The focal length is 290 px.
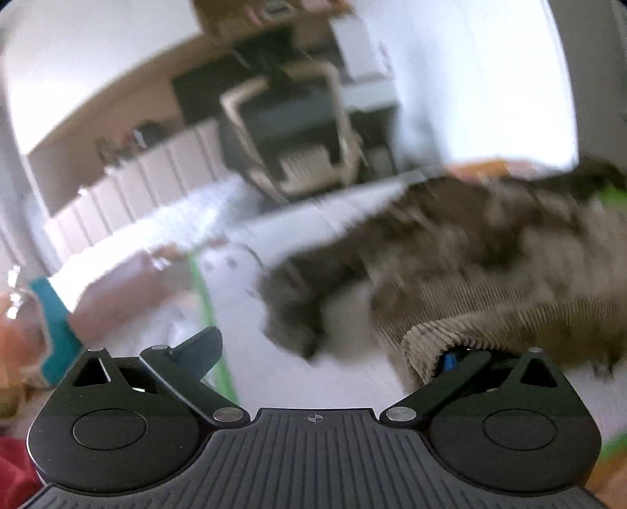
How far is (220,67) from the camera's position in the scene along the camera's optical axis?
1459mm

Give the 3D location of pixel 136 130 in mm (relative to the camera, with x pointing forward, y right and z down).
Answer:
(1547, -1213, -893)

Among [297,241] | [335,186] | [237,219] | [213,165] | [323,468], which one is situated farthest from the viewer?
[213,165]

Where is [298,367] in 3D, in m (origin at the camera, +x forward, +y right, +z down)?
(0.271, -0.018, 0.101)

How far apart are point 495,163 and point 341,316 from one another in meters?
0.466

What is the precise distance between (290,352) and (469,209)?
0.299 metres

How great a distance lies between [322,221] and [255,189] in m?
0.698

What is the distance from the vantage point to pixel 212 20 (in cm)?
130.0

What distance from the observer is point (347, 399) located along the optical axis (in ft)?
0.735

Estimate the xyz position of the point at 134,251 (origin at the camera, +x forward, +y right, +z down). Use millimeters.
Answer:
(881, -639, -42)

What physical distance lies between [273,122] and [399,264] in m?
0.962

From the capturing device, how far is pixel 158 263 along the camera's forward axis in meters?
0.540

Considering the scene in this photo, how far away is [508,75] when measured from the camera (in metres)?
0.630

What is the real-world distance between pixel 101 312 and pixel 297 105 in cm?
97.7

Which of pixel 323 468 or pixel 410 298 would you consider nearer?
pixel 323 468

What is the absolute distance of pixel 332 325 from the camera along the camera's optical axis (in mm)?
305

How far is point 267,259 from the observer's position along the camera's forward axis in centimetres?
45.9

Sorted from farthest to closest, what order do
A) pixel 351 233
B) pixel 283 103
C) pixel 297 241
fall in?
pixel 283 103 > pixel 297 241 > pixel 351 233

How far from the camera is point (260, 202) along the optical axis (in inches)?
40.72

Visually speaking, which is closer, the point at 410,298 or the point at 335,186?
the point at 410,298

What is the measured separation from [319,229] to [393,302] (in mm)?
234

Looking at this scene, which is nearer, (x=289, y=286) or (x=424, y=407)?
(x=424, y=407)

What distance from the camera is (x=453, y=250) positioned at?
0.316 metres
